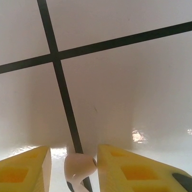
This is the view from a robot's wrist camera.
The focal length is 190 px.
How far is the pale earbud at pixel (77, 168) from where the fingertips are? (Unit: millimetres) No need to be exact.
The pale earbud at pixel (77, 168) is 7 mm away.
